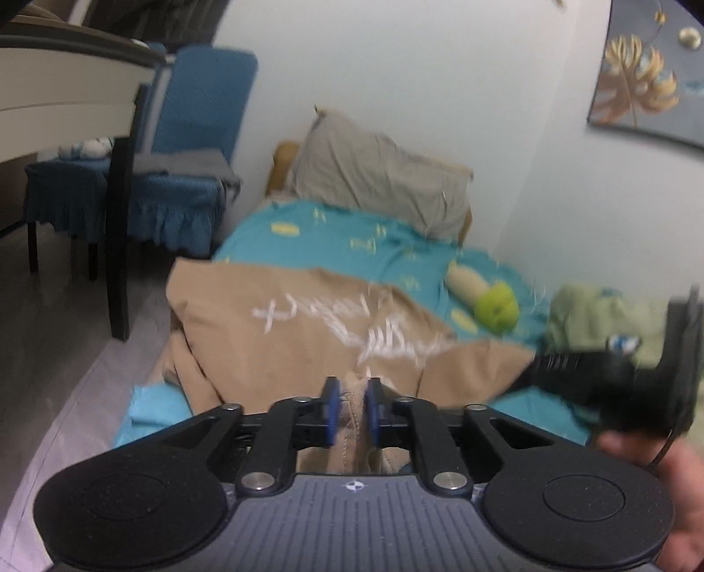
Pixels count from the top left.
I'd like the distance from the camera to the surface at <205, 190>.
901 mm
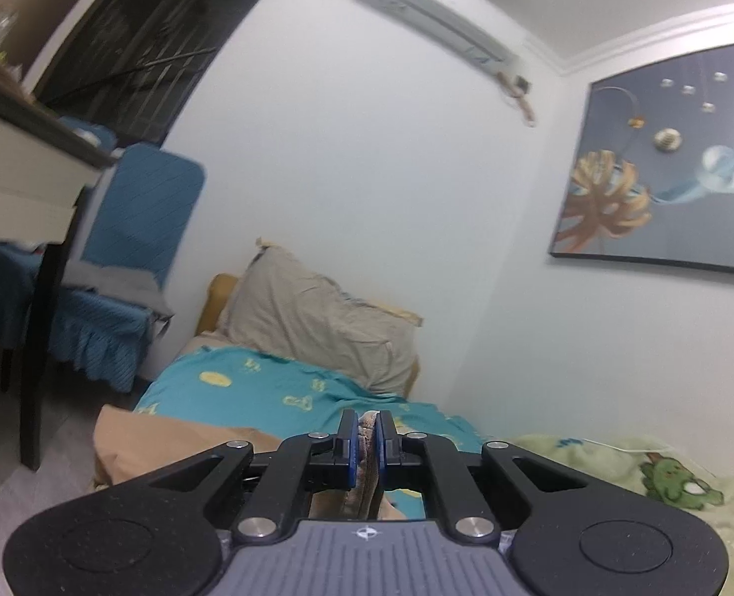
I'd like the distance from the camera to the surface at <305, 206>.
1393 mm
